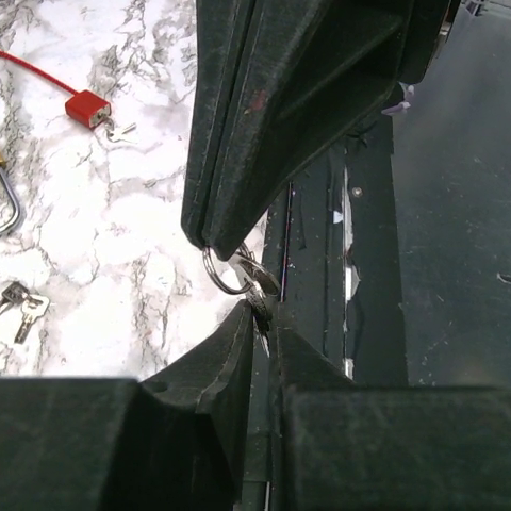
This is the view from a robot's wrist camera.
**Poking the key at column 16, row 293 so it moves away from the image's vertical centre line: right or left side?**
right

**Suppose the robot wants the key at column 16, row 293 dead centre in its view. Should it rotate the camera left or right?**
left

